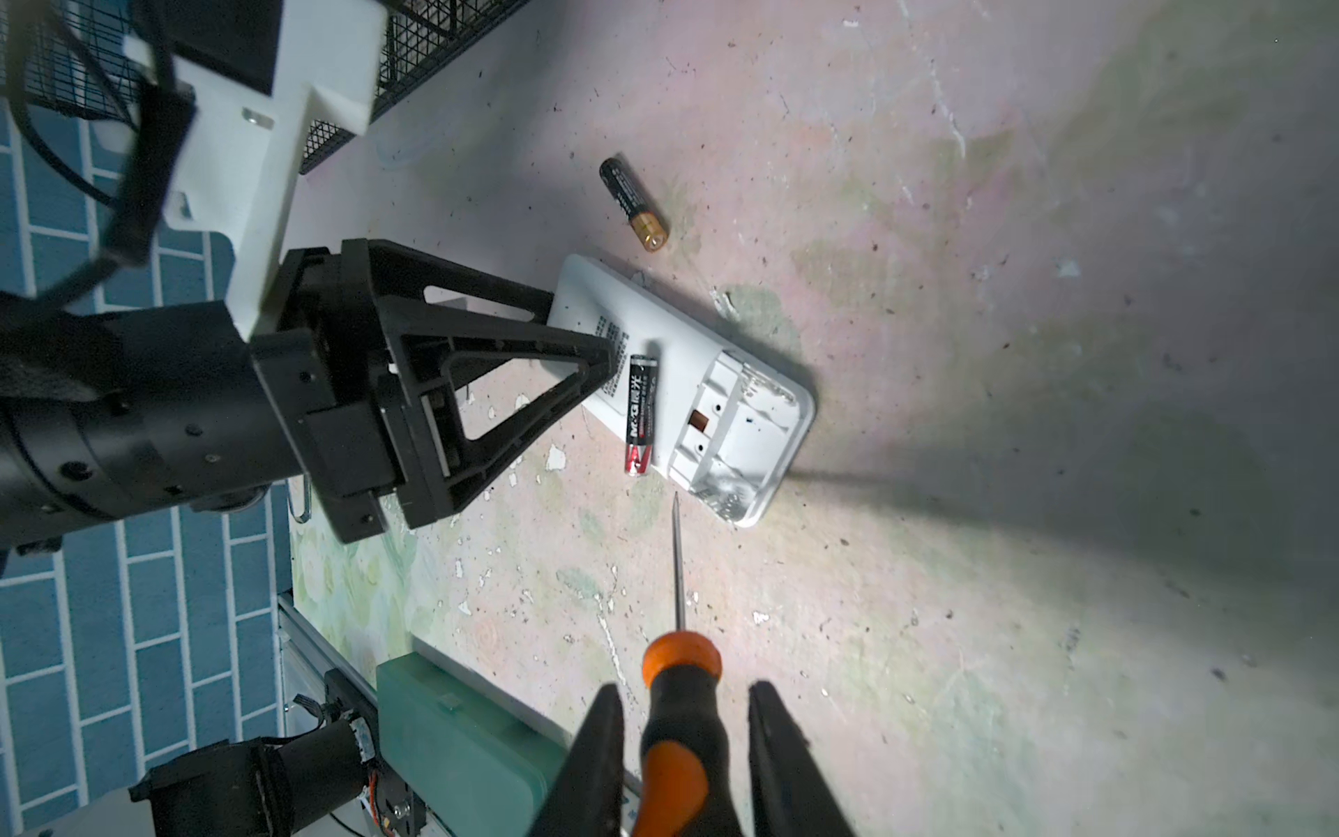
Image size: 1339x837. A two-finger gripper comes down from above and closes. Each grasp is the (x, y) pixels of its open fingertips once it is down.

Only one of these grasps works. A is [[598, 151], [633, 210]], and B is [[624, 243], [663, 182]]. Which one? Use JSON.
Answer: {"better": "B", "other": "finger_hits_object"}

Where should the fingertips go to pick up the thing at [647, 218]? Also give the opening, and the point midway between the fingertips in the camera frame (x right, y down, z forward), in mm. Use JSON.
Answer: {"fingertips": [[616, 236], [660, 171]], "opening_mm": 31, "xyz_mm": [-18, -92, 199]}

